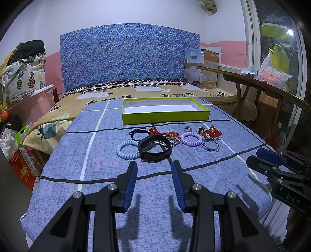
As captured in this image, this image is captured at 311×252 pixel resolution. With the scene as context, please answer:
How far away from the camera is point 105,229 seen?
0.134ft

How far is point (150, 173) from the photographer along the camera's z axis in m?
0.183

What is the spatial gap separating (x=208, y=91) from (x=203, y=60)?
1.282ft

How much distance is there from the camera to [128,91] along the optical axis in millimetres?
991

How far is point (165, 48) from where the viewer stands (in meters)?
1.306

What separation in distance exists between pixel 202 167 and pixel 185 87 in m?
1.265

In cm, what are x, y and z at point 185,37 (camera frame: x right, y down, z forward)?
(44.8, -138.8, 126.8)

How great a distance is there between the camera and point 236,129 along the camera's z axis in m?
0.320

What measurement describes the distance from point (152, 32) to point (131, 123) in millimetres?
1523

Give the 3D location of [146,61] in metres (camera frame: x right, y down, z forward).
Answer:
(-0.096, -0.926, 1.346)

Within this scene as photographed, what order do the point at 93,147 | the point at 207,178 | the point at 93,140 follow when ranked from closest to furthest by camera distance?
the point at 207,178 < the point at 93,147 < the point at 93,140

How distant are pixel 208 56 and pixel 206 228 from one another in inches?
62.03

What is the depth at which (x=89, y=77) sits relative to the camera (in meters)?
1.220

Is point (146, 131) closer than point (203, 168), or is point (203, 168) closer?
point (203, 168)

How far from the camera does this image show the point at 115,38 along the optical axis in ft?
3.470

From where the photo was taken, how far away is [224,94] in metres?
1.078

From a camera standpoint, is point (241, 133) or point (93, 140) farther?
point (241, 133)
